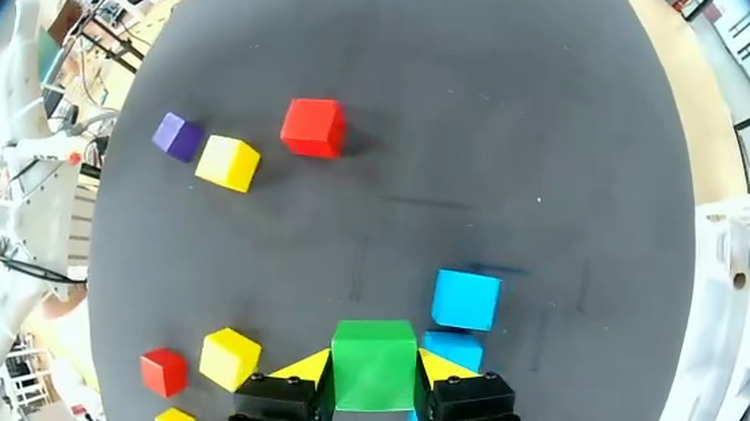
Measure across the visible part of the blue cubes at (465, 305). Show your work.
Physical size: about 3.1 cm
Edges: (462, 329), (470, 271)
Size in the image = sqrt((470 - 462)^2 + (329 - 271)^2) = 59 px
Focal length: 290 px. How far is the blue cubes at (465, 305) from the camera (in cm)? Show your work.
Depth = focal length * physical size / size in the image = 290 * 3.1 / 59 = 15.2 cm
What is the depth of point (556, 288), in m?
0.171
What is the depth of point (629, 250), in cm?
16.7
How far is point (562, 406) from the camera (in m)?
0.167
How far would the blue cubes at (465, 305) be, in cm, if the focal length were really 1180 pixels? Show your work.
Depth = focal length * physical size / size in the image = 1180 * 3.1 / 59 = 62.0 cm
